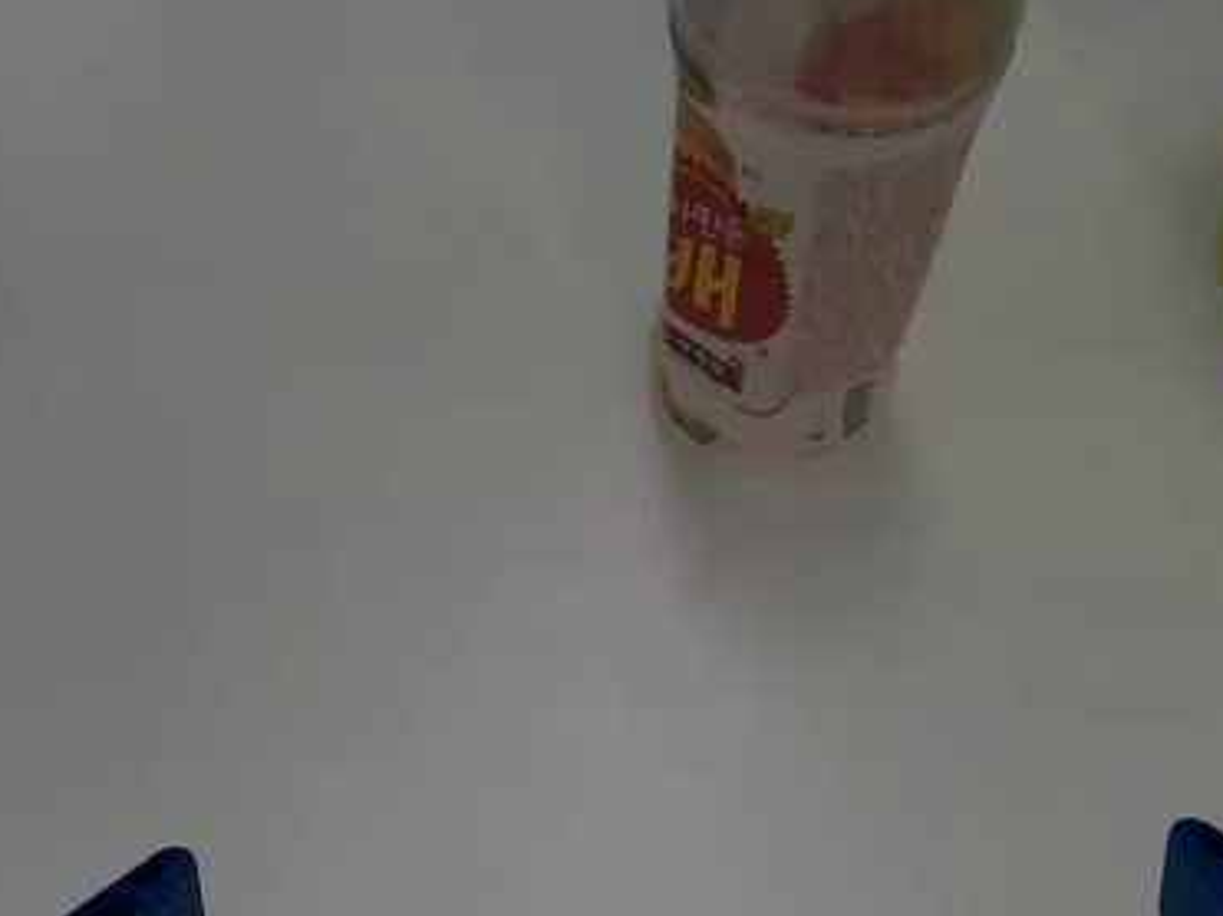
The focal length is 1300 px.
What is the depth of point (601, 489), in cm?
35.1
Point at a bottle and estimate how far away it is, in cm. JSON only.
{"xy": [825, 172], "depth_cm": 24.7}
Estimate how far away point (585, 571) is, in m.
0.340
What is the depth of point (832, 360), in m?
0.308
